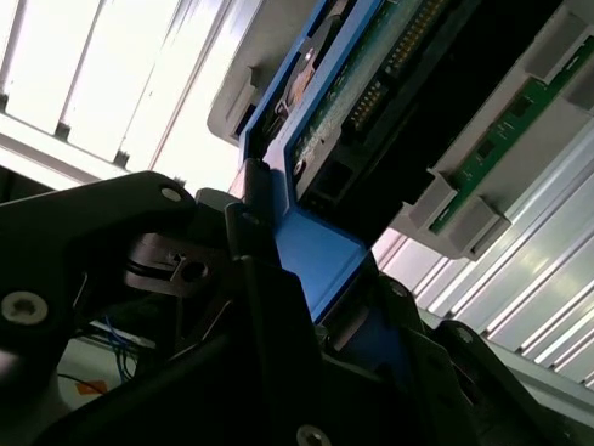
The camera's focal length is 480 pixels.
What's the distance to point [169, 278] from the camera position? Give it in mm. 107mm.
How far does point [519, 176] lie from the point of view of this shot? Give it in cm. 33cm.
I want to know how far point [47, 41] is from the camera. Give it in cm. 27cm.
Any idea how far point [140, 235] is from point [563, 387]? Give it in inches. 18in.
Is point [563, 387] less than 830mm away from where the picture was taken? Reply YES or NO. YES.
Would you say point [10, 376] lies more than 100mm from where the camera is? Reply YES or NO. NO.
